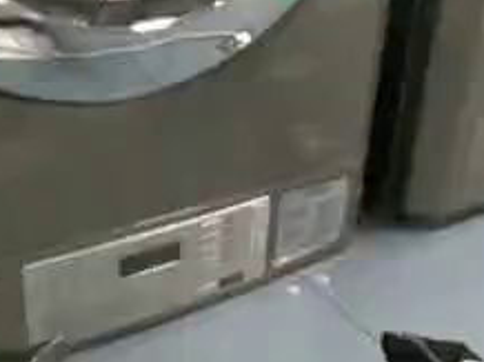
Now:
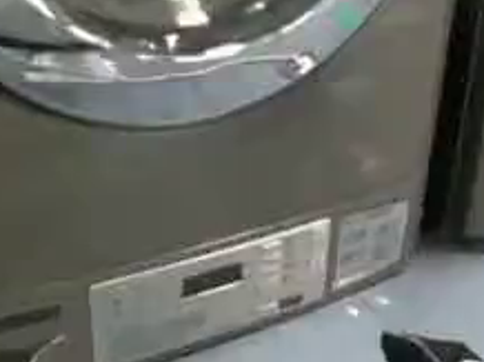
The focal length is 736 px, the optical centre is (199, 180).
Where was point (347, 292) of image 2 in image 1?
[287, 270]
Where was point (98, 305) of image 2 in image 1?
[32, 286]
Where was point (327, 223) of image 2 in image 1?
[266, 201]
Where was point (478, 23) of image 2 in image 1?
[415, 1]
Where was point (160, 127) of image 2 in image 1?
[94, 104]
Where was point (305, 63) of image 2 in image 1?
[243, 39]
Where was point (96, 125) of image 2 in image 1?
[27, 102]
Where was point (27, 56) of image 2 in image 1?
out of view
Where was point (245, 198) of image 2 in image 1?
[183, 177]
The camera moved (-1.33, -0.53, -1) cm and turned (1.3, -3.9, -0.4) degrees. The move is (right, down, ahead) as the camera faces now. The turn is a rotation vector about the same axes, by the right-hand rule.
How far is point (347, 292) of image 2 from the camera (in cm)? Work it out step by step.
Same point in image 1: (287, 270)
Lens distortion: small
With the camera's turn undone = (287, 270) rotated by (-1.3, 3.9, 0.4) degrees = (338, 289)
Parallax in x = 338 - 347 = -9 px, too small to triangulate
Depth: about 89.8 cm
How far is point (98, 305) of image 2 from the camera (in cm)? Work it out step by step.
Same point in image 1: (32, 286)
Lens distortion: small
With the camera's turn undone = (32, 286) rotated by (-1.3, 3.9, 0.4) degrees = (83, 301)
Parallax in x = 83 - 98 = -15 px
Pixels from centre = 83 - 199 = -116 px
Depth = (focal length * move right - pixels from centre * move ahead) / parallax = (736 * (-1.33) - (-116) * (-1)) / (-15) = (-978.88 - 116) / (-15) = -1094.88 / (-15) = 73.0 cm
